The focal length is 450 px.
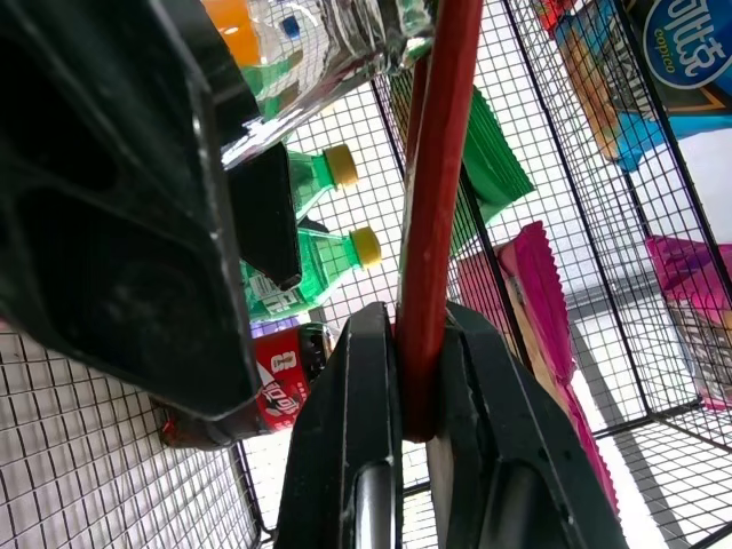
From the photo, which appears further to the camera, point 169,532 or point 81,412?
point 169,532

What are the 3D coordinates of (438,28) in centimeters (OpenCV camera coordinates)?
(1.2, -3.8, 6.9)

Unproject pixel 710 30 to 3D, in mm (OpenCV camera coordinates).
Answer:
(193, -134, 248)

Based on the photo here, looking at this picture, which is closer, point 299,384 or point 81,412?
point 81,412

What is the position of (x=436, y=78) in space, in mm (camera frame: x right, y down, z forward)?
(11, -29, 68)

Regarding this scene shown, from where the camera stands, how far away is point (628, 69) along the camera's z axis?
29.9cm

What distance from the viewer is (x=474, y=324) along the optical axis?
81 millimetres

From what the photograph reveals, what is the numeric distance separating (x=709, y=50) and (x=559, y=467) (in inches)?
11.73

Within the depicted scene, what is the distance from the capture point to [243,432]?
0.263 m

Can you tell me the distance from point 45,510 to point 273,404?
0.374 ft

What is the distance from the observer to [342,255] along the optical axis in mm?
326

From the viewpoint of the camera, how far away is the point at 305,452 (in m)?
0.061

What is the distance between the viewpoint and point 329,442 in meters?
0.061

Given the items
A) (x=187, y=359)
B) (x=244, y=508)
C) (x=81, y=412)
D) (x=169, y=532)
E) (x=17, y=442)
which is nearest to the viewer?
(x=187, y=359)

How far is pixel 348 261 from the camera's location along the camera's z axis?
328mm

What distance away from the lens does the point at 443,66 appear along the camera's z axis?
0.068 meters

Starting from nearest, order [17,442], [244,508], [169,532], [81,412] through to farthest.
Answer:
1. [17,442]
2. [81,412]
3. [169,532]
4. [244,508]

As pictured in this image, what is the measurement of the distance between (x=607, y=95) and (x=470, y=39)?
32.8cm

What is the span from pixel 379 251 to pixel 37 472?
0.232 m

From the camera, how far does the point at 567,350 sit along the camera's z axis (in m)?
0.179

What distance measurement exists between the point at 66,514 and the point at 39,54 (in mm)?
207

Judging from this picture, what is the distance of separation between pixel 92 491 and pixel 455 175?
21.9cm

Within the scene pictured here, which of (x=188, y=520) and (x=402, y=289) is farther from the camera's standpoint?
(x=188, y=520)
